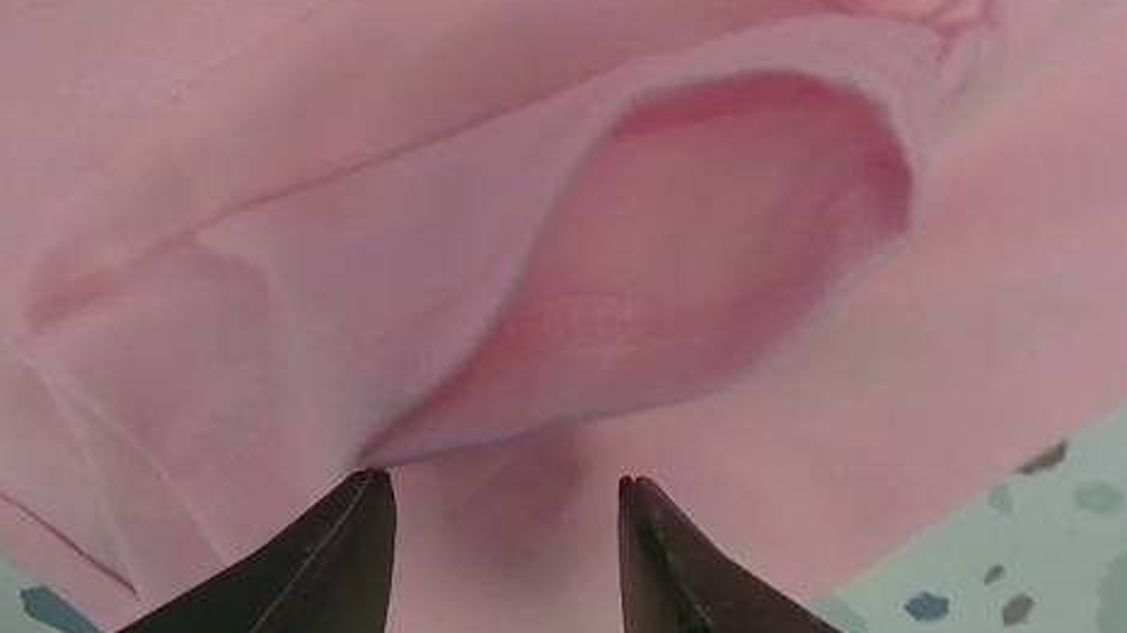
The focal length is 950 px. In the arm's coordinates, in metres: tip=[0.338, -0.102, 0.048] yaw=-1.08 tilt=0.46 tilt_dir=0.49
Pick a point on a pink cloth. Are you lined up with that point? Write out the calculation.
Pink cloth: pixel (521, 126)
Where the gripper would land: (507, 427)
Error right in the picture ≈ 0.003 m
Error up in the picture ≈ 0.052 m
Picture right, in the arm's axes = (cos(yaw), sin(yaw)) = (cos(-1.08), sin(-1.08)) = (0.471, -0.882)
Picture up, in the arm's axes = (-sin(yaw), cos(yaw)) = (0.882, 0.471)
Move = error right * picture right + error up * picture up = 0.003 * (0.471, -0.882) + 0.052 * (0.882, 0.471) = (0.047, 0.022) m
Target = tip + move = (0.338, -0.102) + (0.047, 0.022) = (0.385, -0.080) m
Distance to move = sqrt(0.047^2 + 0.022^2) = 0.052 m
Lined up (within 0.02 m)? 0.052 >= 0.02, so no
